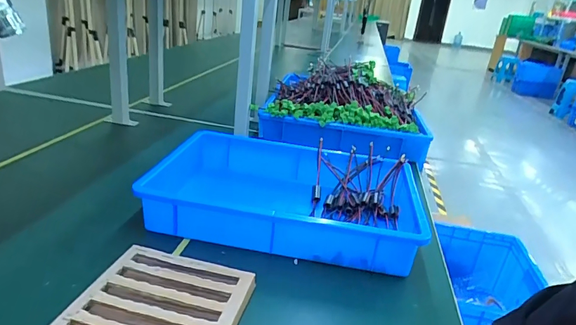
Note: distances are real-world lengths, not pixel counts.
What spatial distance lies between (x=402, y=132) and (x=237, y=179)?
0.413 meters

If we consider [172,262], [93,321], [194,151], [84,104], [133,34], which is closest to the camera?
[93,321]

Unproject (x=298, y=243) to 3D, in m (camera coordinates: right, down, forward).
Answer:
(0.014, 0.113, 0.572)

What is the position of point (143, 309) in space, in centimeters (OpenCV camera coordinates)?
(-15.8, 16.1, 44.6)

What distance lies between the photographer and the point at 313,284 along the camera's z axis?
21.87 inches

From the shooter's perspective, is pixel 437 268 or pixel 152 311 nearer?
pixel 152 311

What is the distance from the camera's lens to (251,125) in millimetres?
1050

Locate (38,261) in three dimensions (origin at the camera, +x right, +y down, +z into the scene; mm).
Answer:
(-319, 126, 520)

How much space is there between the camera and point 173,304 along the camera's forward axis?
458mm

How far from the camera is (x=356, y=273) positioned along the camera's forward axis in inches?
22.70

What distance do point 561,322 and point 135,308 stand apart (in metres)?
0.408

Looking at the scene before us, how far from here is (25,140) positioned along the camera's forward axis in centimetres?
104.3

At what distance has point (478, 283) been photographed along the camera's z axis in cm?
125.8

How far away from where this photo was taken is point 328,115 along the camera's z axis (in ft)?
3.115

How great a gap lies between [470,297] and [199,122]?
37.00 inches

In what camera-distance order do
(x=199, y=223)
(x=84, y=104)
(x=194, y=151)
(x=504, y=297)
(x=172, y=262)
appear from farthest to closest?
(x=504, y=297)
(x=84, y=104)
(x=194, y=151)
(x=199, y=223)
(x=172, y=262)

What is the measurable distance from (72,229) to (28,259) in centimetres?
8.1

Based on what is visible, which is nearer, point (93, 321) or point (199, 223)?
point (93, 321)

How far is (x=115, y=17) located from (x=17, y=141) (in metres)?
0.491

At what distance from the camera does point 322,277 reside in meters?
0.567

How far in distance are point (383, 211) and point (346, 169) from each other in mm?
112

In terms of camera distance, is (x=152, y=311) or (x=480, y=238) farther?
(x=480, y=238)

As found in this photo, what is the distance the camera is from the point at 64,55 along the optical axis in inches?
87.02
